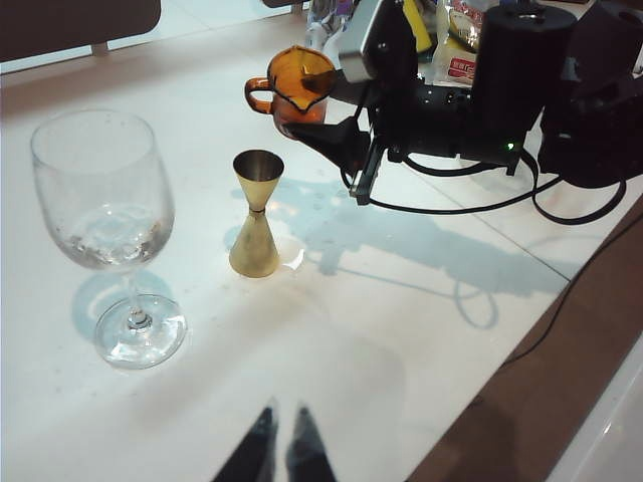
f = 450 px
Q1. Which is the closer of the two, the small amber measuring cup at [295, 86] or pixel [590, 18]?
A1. The small amber measuring cup at [295, 86].

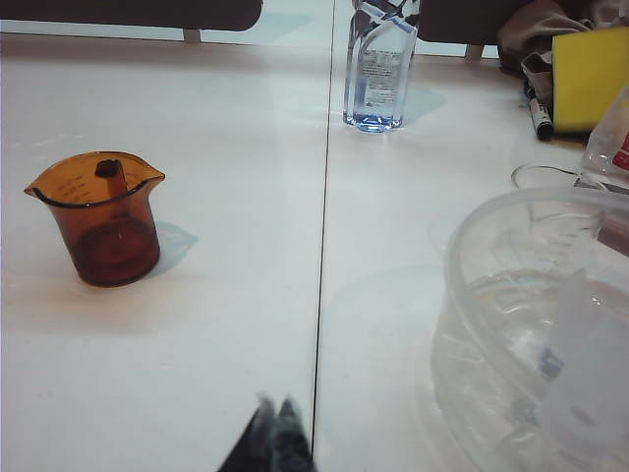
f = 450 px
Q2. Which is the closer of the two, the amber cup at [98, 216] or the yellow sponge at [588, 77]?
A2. The amber cup.

